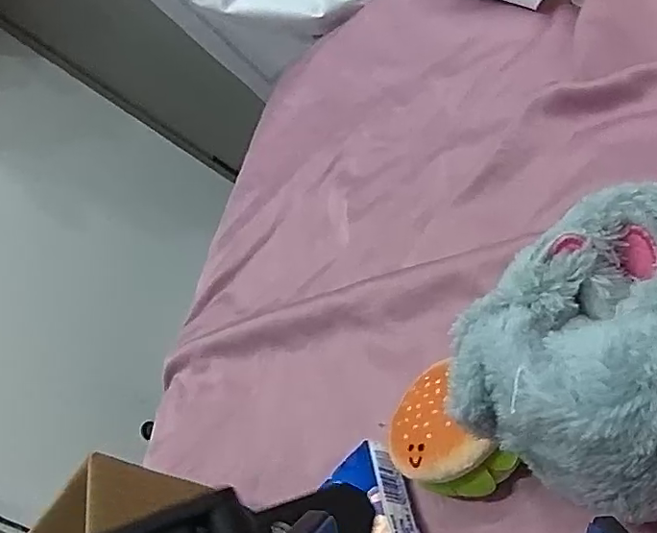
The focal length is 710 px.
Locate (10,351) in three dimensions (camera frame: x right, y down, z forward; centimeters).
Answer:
(-62.8, 14.5, 130.1)

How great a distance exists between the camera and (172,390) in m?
0.518

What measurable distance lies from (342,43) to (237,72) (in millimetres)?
302

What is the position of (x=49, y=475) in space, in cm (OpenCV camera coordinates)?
(-55.8, 38.5, 128.7)

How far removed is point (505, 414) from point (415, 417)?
7.2cm

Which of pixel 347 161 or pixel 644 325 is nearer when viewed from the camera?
pixel 644 325

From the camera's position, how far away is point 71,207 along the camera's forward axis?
1.452 meters

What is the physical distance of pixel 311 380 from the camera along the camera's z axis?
1.197 feet

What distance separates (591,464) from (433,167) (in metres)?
0.244

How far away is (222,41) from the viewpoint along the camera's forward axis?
32.99 inches

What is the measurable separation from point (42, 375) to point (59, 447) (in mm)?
141

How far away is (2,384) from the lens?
127.6 cm

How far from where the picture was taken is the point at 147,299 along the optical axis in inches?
59.65

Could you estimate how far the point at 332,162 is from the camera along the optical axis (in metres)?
0.477

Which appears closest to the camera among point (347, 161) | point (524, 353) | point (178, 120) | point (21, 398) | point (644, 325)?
point (644, 325)

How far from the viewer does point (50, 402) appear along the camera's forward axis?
1.330 meters

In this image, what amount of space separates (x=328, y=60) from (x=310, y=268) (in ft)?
0.752

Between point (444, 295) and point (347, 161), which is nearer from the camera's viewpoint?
point (444, 295)

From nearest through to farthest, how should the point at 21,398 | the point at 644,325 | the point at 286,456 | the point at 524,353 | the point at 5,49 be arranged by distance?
1. the point at 644,325
2. the point at 524,353
3. the point at 286,456
4. the point at 21,398
5. the point at 5,49

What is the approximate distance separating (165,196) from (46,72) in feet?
1.315

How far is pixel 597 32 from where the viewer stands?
310 mm

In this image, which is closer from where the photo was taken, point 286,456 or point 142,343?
point 286,456

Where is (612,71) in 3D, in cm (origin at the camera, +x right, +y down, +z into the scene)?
(12.0, -8.8, 28.9)
